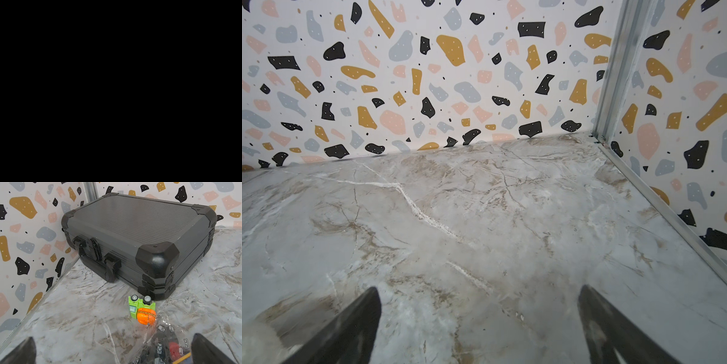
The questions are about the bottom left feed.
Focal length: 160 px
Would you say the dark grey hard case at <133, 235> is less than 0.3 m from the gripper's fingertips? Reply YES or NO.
YES
